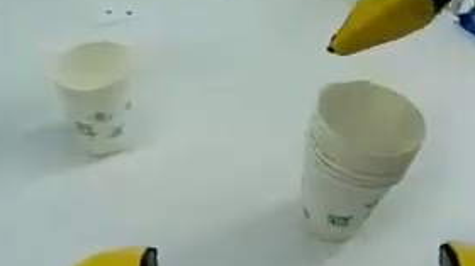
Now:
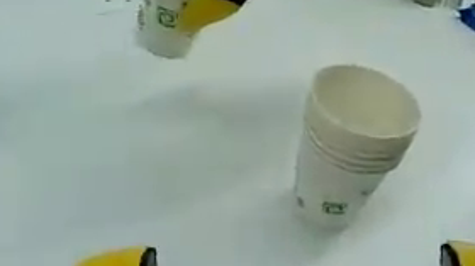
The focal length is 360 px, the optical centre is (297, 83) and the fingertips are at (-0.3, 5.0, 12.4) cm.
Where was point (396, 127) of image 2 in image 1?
[401, 143]
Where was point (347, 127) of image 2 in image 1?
[352, 143]
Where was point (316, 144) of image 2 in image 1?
[321, 160]
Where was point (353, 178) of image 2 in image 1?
[358, 192]
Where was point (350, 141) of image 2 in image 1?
[355, 157]
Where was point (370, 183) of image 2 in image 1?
[375, 196]
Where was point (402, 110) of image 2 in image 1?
[407, 125]
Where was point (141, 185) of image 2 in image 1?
[145, 197]
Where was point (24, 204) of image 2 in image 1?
[27, 216]
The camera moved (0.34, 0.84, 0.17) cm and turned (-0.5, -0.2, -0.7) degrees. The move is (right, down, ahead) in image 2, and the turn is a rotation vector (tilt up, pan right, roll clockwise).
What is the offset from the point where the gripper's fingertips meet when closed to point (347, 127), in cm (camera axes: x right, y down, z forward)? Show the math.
In image 1: (352, 143)
Lens distortion: too large to triangulate
Estimated depth ~ 20.4 cm
Right of the camera = (x - centre x) * depth / focal length = (347 - 297) * 20.4 / 360 = 2.8 cm
Down from the camera = (y - centre y) * depth / focal length = (127 - 83) * 20.4 / 360 = 2.5 cm
Offset = (right, down, depth) - fingertips = (2.8, 2.5, 20.4) - (-0.3, 5.0, 12.4) = (3.1, -2.5, 8.0) cm
Between the fingers? no
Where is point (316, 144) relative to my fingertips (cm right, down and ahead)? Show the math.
In image 1: (321, 160)
Lens distortion: small
With the camera's turn undone = (321, 160) rotated by (0.5, 0.2, 0.7) degrees = (321, 157)
Disparity in y = 157 - 144 = 13 px
Pixels from centre = 157 - 83 = 74 px
Depth = (focal length * move down - pixels from centre * move ahead) / disparity = (360 * 0.84 - 74 * 0.17) / 13 = (302.4 - 12.58) / 13 = 289.82 / 13 = 22.3 cm
Right of the camera = (x - centre x) * depth / focal length = (316 - 297) * 22.3 / 360 = 1.2 cm
Down from the camera = (y - centre y) * depth / focal length = (144 - 83) * 22.3 / 360 = 3.8 cm
Offset = (right, down, depth) - fingertips = (1.2, 3.8, 22.3) - (-0.3, 5.0, 12.4) = (1.5, -1.2, 9.9) cm
Between the fingers? no
